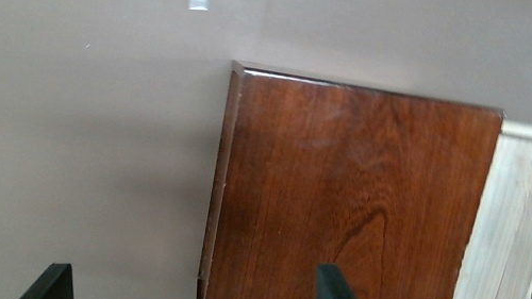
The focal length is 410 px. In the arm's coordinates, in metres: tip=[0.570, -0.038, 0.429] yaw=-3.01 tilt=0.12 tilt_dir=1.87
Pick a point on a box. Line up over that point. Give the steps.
Box: pixel (345, 214)
Where the gripper would land: (207, 104)
Gap right in the image: about 0.135 m
Gap up in the image: about -0.078 m
Image right, in the arm's axes = (cos(yaw), sin(yaw)) = (cos(-3.01), sin(-3.01)) = (-0.991, -0.131)
Image up, in the arm's axes = (-sin(yaw), cos(yaw)) = (0.131, -0.991)
Move = gap right * image right + gap up * image up = 0.135 * (-0.991, -0.131) + (-0.078) * (0.131, -0.991) = (-0.144, 0.060) m
New position = tip + move = (0.570, -0.038) + (-0.144, 0.060) = (0.426, 0.022) m
Distance to move = sqrt((-0.144)^2 + 0.060^2) = 0.156 m
Lined up to begin with (within 0.02 m)? 0.156 >= 0.02, so no
